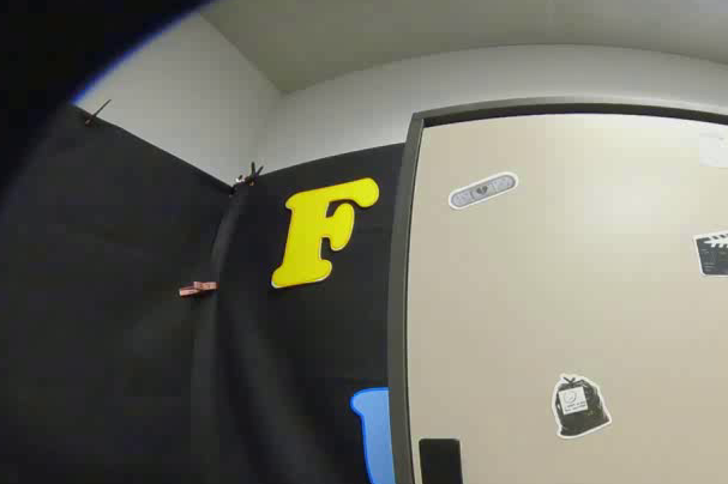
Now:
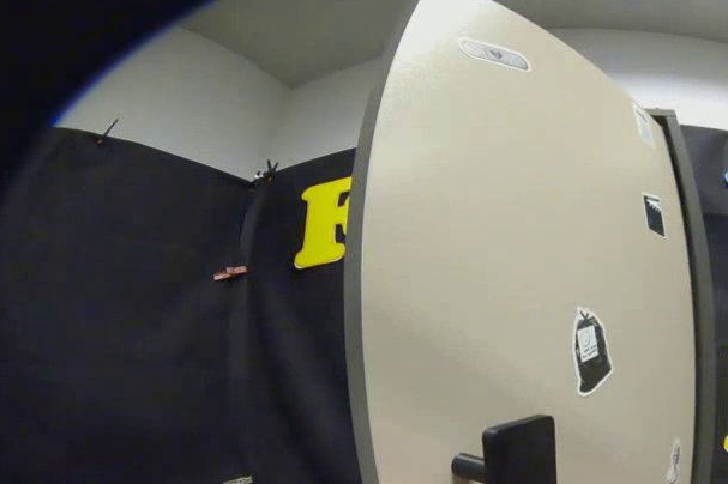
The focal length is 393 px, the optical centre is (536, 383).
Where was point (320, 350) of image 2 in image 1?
[291, 371]
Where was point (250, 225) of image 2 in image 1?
[224, 235]
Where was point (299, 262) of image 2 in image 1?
[277, 281]
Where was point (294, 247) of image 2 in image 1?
[273, 263]
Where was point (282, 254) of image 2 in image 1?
[258, 270]
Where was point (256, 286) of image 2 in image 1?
[225, 306]
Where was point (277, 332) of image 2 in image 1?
[249, 350]
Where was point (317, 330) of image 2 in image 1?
[288, 350]
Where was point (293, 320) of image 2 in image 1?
[266, 346]
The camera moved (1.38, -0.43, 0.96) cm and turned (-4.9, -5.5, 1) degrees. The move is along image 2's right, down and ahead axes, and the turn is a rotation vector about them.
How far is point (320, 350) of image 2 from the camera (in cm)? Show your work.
Match in image 1: (291, 371)
Lens distortion: too large to triangulate
Depth by eye ≈ 87.7 cm
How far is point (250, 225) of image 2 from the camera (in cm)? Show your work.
Match in image 1: (224, 235)
Lens distortion: too large to triangulate
Depth by eye ≈ 81.9 cm
